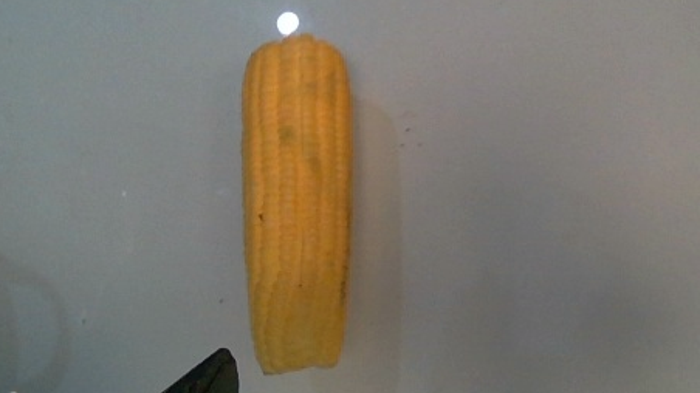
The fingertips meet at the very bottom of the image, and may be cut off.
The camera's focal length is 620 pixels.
how much to nudge the hand left or right for the corn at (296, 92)
Roughly is fine.

left 7 centimeters

How far is the corn from me, looking through this camera? Roughly is fine.

28 centimeters

